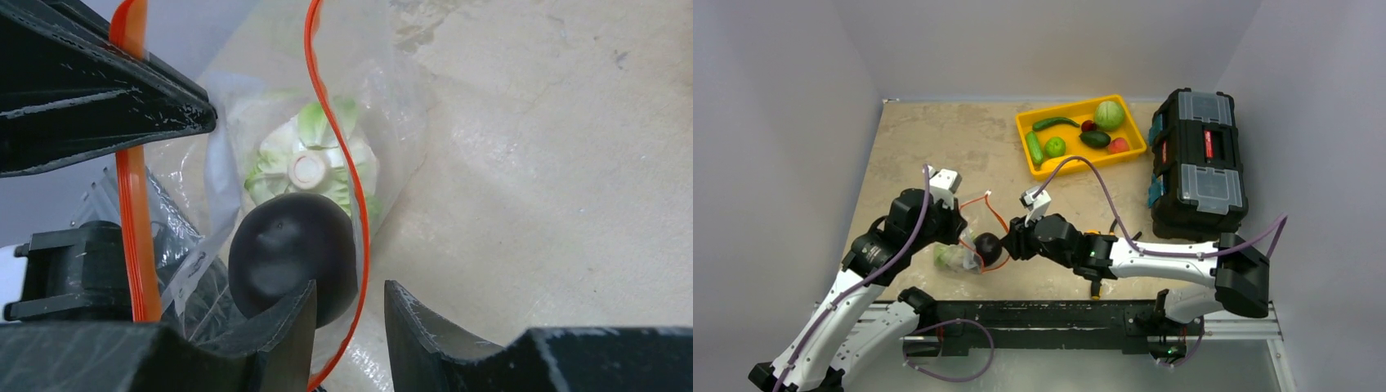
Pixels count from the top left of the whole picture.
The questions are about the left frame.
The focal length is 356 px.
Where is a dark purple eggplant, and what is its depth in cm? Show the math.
Position in the image: (290, 257)
Edges: (228, 260), (355, 260)
Span in pixels = 355 - 228 = 127 px
Real span ≈ 6.4 cm
Depth = focal length · real span / span in pixels = 356 · 6.4 / 127 = 17.9 cm
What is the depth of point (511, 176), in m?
0.294
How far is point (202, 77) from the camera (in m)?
0.534
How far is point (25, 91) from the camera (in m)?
0.122
